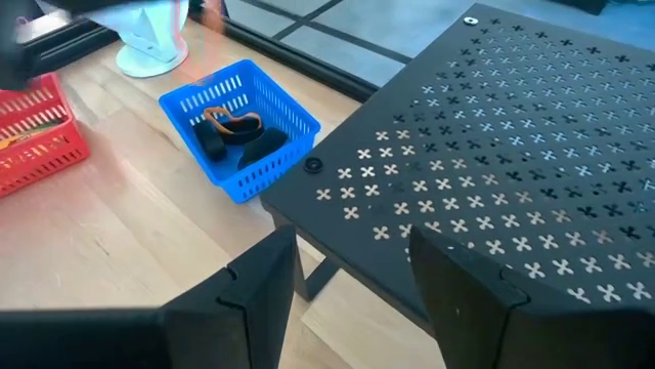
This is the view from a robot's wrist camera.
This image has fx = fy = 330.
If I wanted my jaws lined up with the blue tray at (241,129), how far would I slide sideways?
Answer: 11.0 centimetres to the left
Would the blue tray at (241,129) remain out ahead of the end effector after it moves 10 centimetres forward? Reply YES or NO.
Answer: YES
